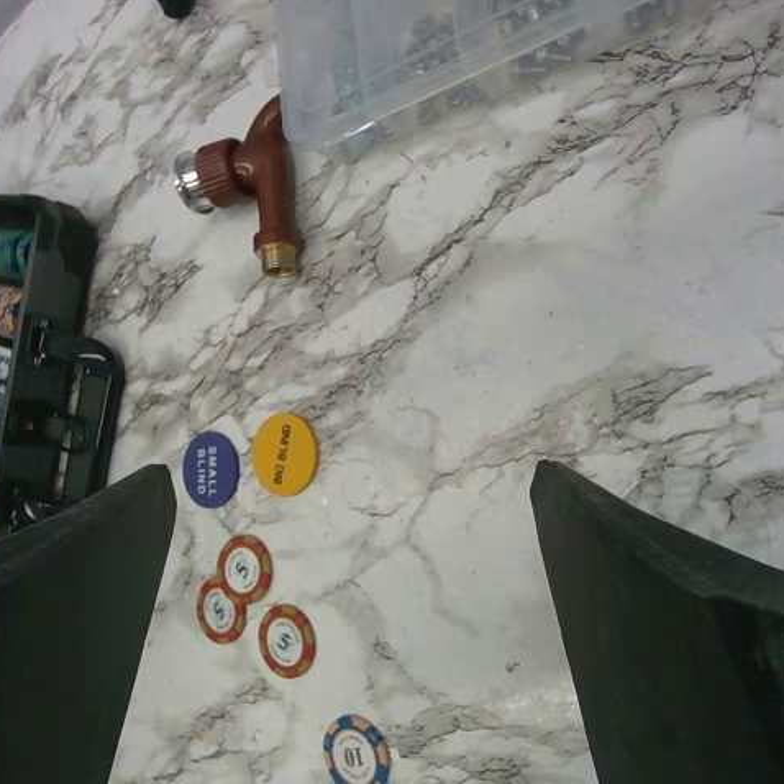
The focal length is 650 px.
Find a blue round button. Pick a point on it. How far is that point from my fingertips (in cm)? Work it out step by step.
Where the fingertips would meet: pixel (352, 479), depth ≈ 14.9 cm
Blue round button: pixel (212, 456), depth ≈ 40.0 cm
Ahead = object depth − fingertip depth = 40.0 − 14.9 = 25.1 cm
Right of the fingertips ≈ -9.7 cm
Down from the fingertips ≈ 1.9 cm
Total distance = √(ahead² + right² + down²) = √(25.1² + (-9.7)² + 1.9²) = 27.0 cm
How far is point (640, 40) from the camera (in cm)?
27.8
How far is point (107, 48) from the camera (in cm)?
50.2
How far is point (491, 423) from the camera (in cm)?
30.4
